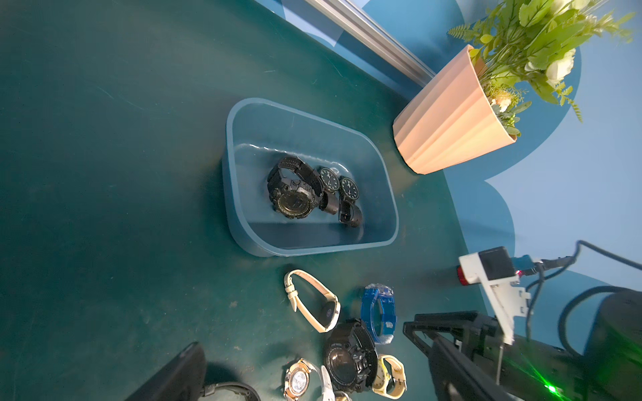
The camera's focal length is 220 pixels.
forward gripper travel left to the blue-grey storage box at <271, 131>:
23 centimeters.
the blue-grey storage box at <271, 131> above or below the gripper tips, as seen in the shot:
Above.
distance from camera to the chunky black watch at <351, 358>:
24 centimeters.
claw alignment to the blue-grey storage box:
6 centimeters to the left; 4 centimeters up.
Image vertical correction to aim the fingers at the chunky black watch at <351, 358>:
Down.
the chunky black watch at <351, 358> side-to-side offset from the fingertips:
4 centimeters to the right.
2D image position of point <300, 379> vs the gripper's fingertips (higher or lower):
Lower.
